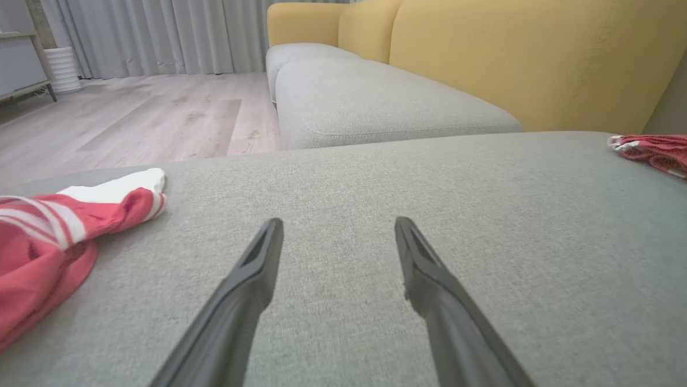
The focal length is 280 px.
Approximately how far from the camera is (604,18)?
56.6 centimetres

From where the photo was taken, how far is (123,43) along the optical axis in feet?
9.447

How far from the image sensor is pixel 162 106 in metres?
2.006

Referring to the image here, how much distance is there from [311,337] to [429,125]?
560mm

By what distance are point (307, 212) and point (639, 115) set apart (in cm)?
89.7

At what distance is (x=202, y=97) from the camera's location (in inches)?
87.23

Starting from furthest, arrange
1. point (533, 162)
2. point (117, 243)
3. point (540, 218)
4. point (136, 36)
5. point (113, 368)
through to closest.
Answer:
1. point (136, 36)
2. point (533, 162)
3. point (540, 218)
4. point (117, 243)
5. point (113, 368)

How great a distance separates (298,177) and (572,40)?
0.704 metres

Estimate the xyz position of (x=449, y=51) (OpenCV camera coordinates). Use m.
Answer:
(0.381, -0.512, 1.040)

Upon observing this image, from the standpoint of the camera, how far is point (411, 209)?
0.251 m

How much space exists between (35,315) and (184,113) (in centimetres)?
199.1

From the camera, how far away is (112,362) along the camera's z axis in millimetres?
136

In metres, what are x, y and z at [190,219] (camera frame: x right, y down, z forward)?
(-0.130, 0.022, 0.236)

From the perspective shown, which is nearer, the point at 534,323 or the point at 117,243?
the point at 534,323

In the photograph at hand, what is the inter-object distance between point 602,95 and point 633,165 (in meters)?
0.381

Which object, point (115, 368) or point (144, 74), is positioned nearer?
point (115, 368)

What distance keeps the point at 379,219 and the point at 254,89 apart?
260.5 centimetres

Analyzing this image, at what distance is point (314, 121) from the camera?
24.54 inches

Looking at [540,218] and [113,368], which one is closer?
[113,368]

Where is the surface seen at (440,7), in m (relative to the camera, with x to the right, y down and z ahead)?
(0.367, -0.704, 1.086)

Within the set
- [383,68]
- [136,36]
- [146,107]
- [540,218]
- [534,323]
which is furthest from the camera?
[136,36]

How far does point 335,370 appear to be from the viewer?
0.139 m

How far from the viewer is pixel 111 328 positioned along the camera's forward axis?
0.497 feet
